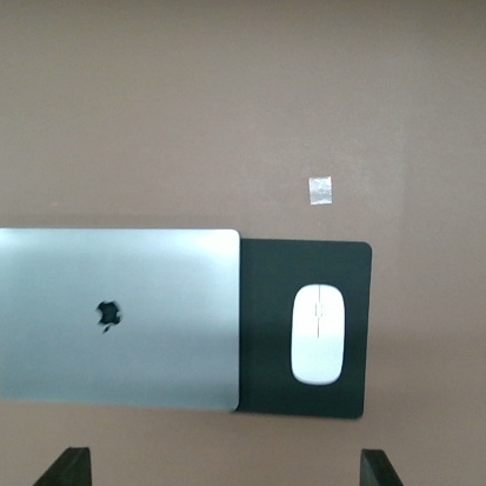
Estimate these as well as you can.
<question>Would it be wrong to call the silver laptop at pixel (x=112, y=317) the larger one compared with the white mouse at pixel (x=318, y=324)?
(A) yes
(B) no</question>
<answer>B</answer>
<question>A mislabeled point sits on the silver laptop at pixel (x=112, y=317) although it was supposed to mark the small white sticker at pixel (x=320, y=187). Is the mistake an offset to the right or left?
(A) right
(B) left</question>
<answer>B</answer>
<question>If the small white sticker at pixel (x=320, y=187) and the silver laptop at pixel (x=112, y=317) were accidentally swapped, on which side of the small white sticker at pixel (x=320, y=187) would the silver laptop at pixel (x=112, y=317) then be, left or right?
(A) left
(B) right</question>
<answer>B</answer>
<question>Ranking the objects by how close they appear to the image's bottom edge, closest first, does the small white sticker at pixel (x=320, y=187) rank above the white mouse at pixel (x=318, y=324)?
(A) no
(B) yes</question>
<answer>A</answer>
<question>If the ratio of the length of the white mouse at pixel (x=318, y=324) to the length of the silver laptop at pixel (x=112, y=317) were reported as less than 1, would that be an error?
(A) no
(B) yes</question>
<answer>A</answer>
